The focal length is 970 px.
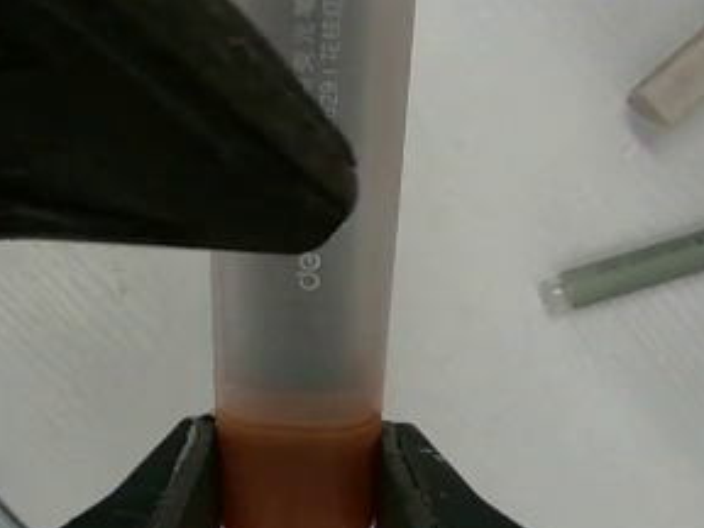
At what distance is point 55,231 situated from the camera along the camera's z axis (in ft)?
0.272

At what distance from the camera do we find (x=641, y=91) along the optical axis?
0.259 m

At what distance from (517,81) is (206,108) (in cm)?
21.7

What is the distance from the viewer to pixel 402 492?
111 millimetres

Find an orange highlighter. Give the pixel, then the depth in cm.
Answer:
(299, 502), 12.9 cm

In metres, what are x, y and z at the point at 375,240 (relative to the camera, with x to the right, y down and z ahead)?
(0.003, -0.003, 0.116)

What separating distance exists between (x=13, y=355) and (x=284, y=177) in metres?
0.243

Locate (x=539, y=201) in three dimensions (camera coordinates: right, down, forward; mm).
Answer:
(53, -18, 279)

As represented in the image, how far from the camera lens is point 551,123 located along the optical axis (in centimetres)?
27.5

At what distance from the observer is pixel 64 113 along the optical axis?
67mm

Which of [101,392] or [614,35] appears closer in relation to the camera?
[614,35]

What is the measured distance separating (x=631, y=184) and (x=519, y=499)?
0.099 meters

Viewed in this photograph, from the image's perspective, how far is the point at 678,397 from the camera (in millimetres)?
284

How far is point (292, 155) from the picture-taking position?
0.075m

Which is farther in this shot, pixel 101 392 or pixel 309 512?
pixel 101 392

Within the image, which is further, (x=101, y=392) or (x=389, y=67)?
(x=101, y=392)

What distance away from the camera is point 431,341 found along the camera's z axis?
0.938 feet
